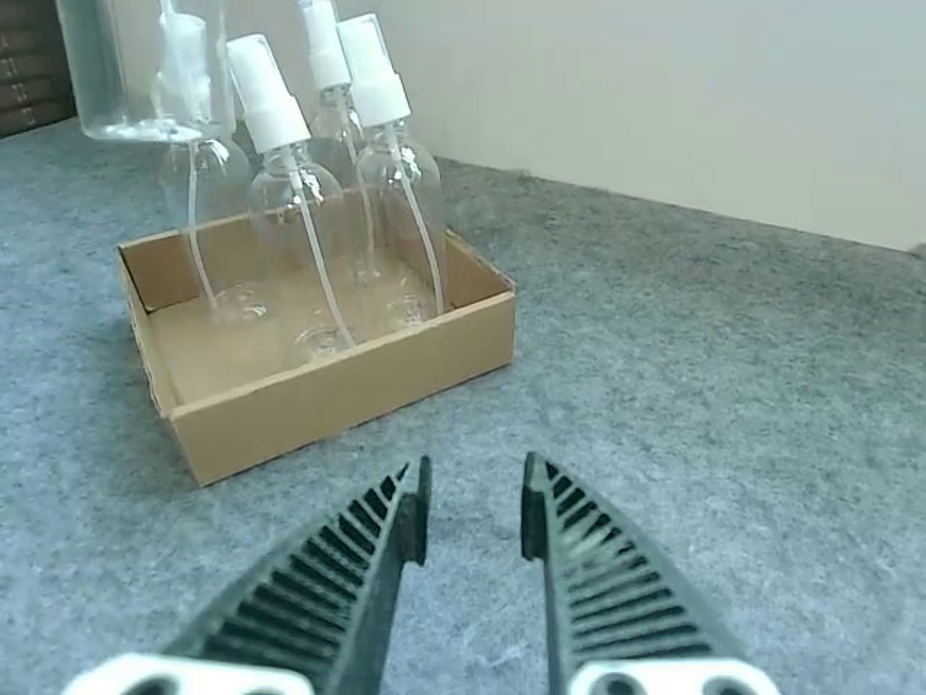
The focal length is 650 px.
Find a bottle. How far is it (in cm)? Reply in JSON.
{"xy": [397, 173], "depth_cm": 28.8}
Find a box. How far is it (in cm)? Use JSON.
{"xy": [229, 427], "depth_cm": 25.3}
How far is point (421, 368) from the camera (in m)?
0.287
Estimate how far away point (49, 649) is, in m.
0.211
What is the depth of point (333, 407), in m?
0.273
